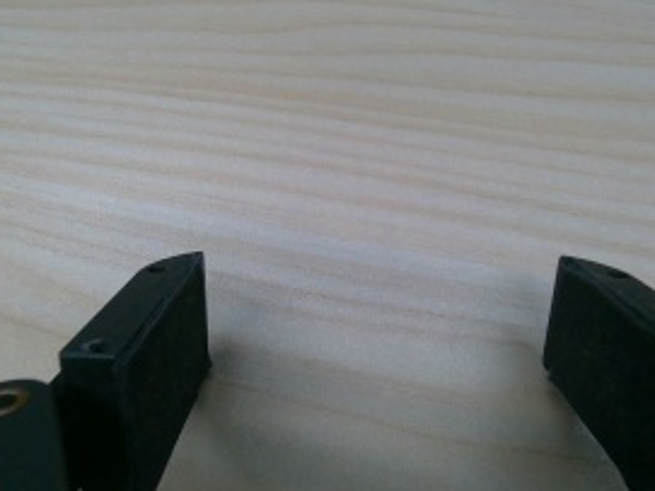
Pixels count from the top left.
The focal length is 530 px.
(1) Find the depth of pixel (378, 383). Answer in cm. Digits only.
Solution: 10.2
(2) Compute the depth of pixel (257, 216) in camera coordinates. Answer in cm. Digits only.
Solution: 12.3
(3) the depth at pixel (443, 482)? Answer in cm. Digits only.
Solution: 9.3
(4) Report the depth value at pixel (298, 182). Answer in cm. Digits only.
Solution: 12.8
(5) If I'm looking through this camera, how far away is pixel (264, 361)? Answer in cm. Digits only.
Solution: 10.5
